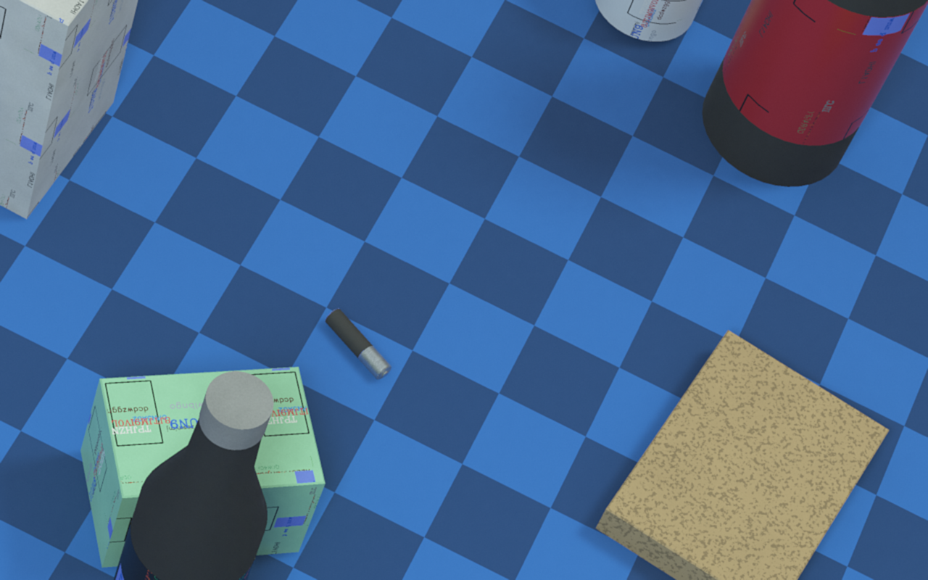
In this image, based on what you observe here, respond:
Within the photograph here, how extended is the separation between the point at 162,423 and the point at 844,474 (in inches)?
15.01

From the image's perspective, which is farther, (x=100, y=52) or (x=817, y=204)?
(x=817, y=204)

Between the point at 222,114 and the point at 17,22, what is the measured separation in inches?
8.25

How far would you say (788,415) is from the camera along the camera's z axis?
169.5 centimetres

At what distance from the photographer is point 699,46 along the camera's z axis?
186.3 cm

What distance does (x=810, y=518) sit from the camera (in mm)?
1659

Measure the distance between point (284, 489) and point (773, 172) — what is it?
41.2 cm

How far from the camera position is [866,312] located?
177.7 centimetres

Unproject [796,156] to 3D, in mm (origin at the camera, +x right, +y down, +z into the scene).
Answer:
(190, -76, 1793)

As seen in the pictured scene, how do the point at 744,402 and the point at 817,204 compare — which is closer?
the point at 744,402

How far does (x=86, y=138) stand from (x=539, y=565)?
0.345 m

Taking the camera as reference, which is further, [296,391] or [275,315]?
[275,315]

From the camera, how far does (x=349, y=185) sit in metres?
1.741

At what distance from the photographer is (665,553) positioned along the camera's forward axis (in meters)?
1.632

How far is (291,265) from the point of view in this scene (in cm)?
169.9

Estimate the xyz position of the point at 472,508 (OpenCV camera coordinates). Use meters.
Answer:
(0.004, 0.114, 1.638)

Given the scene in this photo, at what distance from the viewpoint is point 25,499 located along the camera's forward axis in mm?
1577
